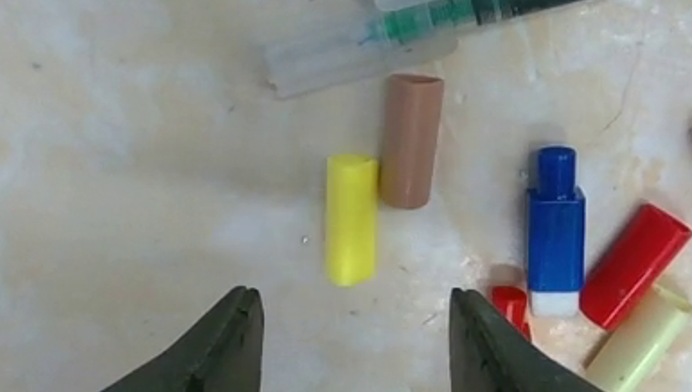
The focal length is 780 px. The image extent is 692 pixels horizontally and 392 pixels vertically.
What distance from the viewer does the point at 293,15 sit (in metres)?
0.18

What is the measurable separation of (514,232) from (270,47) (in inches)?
2.92

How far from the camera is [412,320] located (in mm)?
202

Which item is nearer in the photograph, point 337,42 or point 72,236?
point 337,42

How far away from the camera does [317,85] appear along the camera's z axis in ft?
0.61

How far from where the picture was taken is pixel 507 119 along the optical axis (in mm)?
183

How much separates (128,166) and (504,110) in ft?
0.31

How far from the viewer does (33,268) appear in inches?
8.40

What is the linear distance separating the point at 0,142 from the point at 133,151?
37 millimetres

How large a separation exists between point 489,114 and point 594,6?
0.03 m

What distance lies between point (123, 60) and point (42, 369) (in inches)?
3.72

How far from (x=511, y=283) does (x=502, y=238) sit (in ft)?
0.04

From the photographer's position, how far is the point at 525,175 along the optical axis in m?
0.19

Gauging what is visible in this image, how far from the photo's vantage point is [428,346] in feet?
0.67

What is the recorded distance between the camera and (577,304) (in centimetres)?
18.8

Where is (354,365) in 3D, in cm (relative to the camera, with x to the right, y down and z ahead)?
(0.2, 4.6, 20.8)

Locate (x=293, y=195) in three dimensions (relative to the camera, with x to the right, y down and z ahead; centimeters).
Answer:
(-1.3, 0.0, 19.6)

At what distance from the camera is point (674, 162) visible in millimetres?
181

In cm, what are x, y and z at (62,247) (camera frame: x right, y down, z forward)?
(-7.7, 1.4, 21.0)

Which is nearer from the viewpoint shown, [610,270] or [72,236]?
[610,270]
